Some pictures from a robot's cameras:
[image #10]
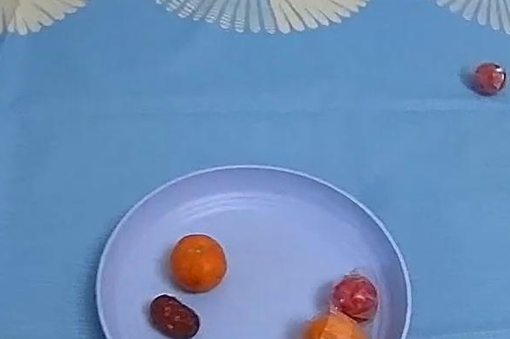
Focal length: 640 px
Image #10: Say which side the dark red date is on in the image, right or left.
Left.

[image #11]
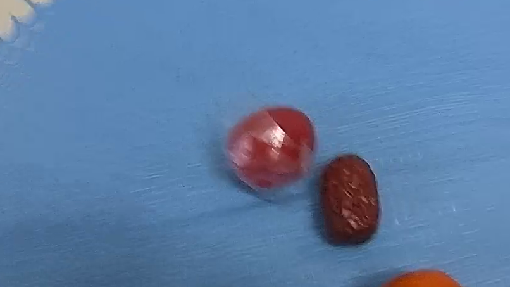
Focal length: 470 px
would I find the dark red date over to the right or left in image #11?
Right.

